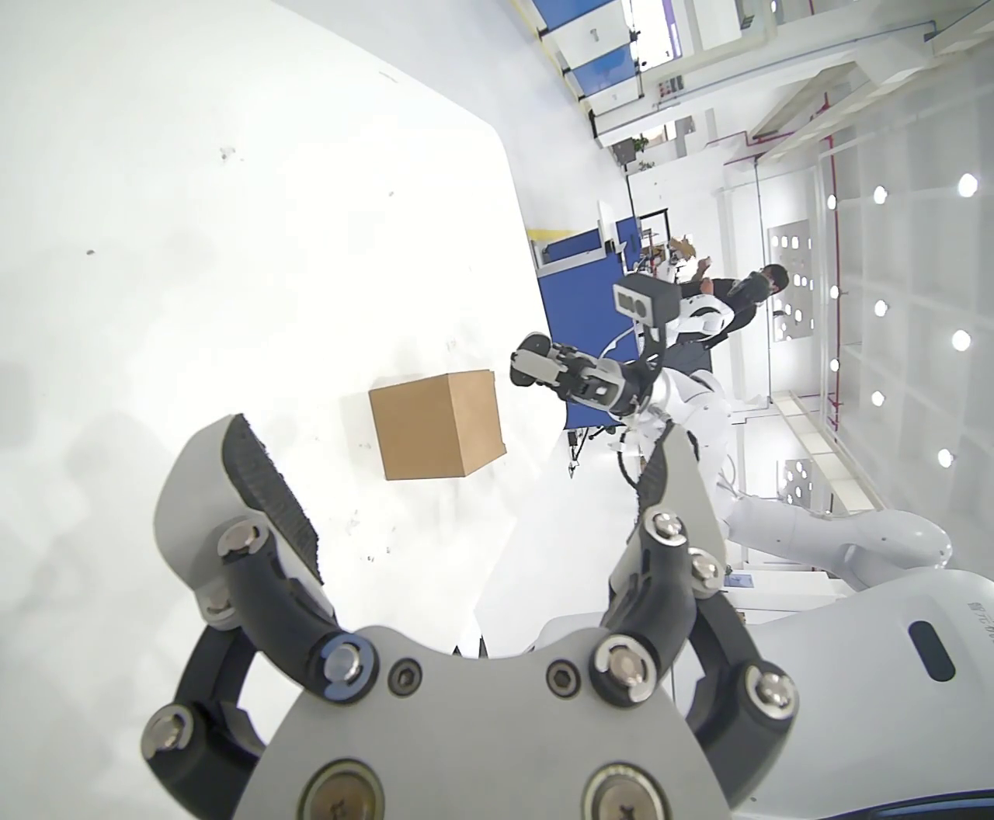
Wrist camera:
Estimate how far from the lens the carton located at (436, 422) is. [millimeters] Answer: 295 millimeters
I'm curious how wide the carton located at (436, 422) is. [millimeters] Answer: 109 millimeters
